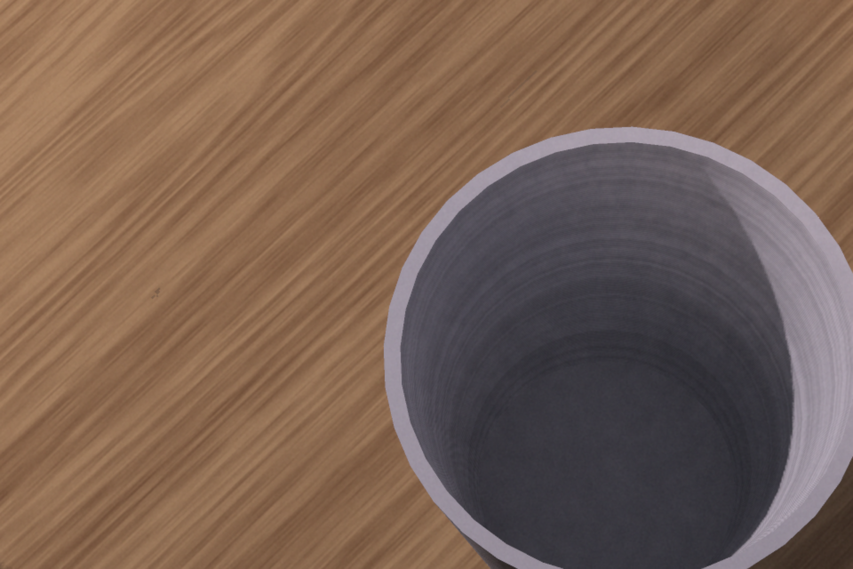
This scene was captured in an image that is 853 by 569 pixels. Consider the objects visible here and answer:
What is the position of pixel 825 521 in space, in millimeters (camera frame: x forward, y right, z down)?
(558, 86, 51)

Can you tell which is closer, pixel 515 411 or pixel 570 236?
pixel 570 236

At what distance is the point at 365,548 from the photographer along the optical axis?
1.835 feet

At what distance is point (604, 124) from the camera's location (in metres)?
0.587

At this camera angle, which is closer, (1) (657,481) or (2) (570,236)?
(2) (570,236)

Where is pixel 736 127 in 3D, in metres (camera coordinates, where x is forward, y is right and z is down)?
(0.586, 0.070, -0.036)

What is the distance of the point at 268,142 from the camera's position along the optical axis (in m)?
0.588

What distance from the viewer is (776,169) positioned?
1.912ft

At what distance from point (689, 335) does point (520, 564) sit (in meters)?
0.105

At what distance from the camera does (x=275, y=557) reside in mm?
559

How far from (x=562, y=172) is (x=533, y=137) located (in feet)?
0.345

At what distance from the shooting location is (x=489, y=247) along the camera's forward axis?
0.494 metres

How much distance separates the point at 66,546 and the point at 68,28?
0.400 feet

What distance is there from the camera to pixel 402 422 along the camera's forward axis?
46.0cm

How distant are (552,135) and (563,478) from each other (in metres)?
0.081

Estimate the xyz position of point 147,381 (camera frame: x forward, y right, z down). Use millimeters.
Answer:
(572, -62, 22)

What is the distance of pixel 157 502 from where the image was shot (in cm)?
56.4

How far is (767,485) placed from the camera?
0.521m

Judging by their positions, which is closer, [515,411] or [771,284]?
[771,284]

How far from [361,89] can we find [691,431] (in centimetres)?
11.0

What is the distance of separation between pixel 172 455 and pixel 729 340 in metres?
0.126
